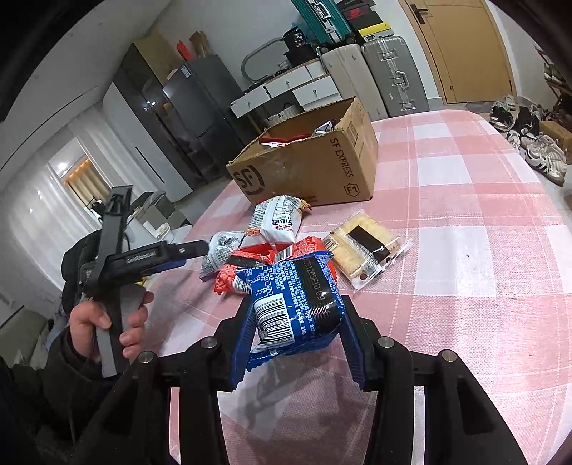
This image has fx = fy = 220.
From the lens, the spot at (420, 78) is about 43.9 in away.
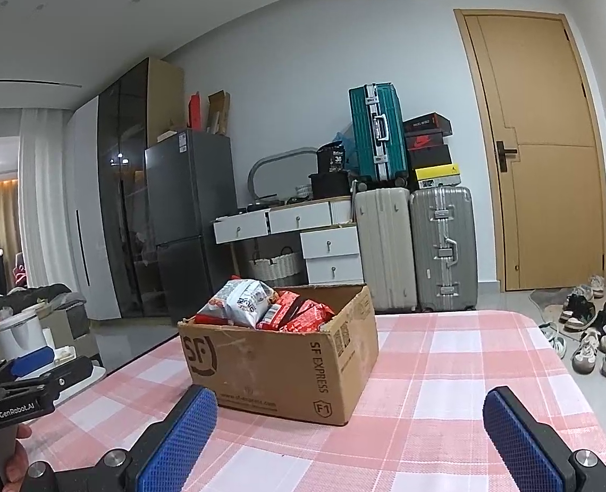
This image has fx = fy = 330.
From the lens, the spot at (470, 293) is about 68.7 in away.
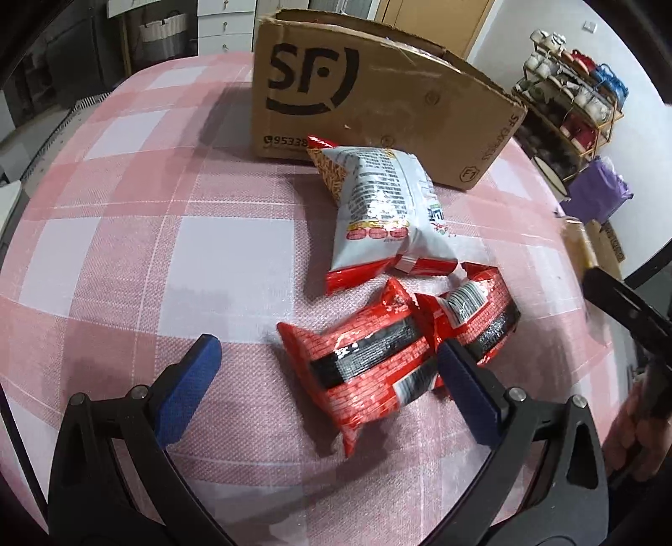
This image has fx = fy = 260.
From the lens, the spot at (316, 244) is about 6.6 in away.
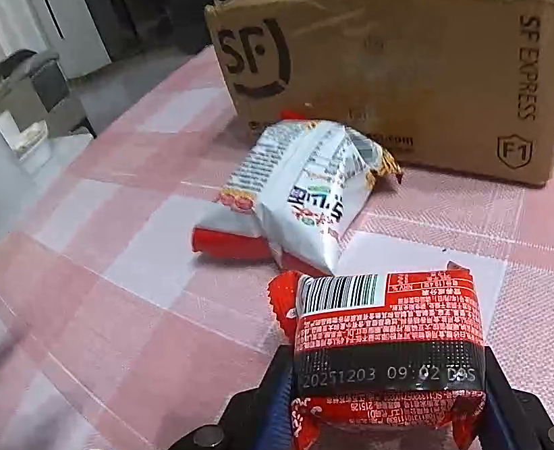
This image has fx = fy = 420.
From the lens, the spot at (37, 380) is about 8.5 in away.
